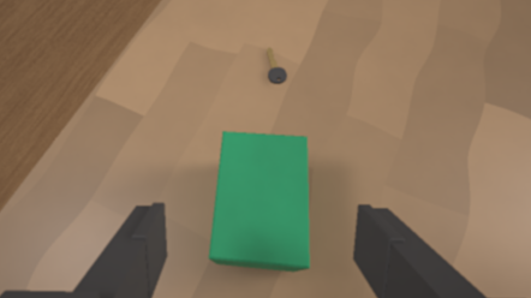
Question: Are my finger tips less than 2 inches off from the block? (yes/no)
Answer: No

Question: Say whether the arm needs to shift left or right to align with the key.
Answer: Right

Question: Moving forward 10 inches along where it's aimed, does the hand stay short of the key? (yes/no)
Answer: No

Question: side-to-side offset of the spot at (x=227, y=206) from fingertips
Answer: Left by 0.6 inches

